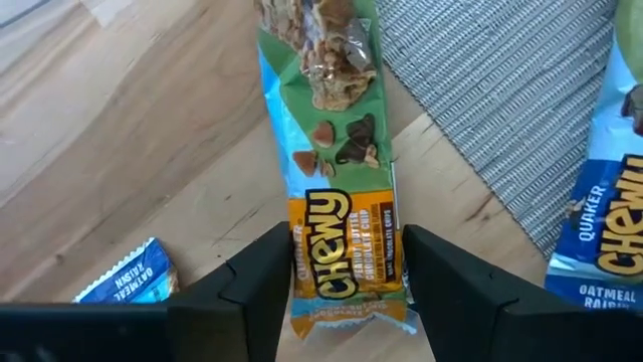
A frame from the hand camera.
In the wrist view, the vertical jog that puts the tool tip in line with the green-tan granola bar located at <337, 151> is 34 mm up.
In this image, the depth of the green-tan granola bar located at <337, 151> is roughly 88 mm.
